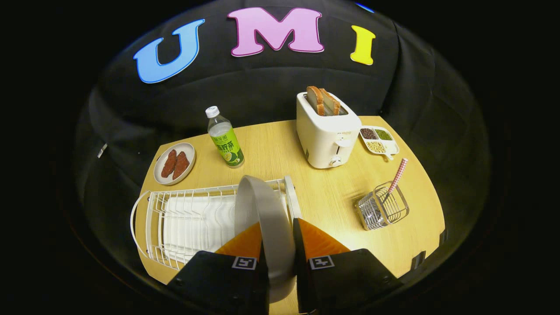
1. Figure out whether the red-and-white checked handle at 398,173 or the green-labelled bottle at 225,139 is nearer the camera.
red-and-white checked handle
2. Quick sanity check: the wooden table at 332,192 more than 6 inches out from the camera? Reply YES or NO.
YES
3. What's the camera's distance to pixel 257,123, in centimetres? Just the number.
60.8
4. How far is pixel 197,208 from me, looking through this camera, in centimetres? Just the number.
31.9
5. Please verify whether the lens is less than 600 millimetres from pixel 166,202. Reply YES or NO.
YES
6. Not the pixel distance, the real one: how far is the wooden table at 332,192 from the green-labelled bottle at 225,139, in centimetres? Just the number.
30.9
